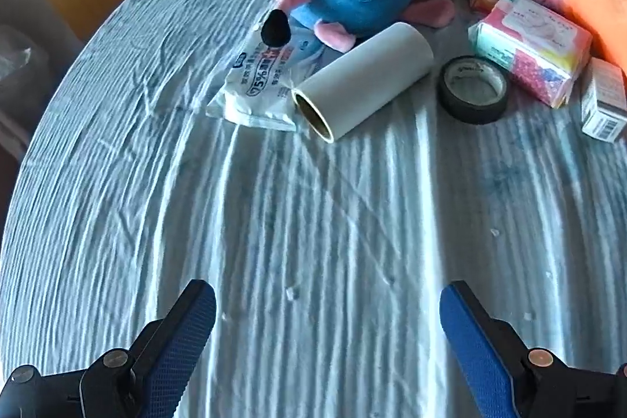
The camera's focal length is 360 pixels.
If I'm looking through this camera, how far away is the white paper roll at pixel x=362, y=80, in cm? 22.7
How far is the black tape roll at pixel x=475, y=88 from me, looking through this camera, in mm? 251
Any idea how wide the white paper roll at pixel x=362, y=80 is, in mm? 45
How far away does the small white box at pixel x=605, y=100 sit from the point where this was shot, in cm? 19.4
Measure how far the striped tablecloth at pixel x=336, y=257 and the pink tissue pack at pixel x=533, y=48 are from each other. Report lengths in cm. 19.9
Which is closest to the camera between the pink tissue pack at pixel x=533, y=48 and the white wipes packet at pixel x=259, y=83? pink tissue pack
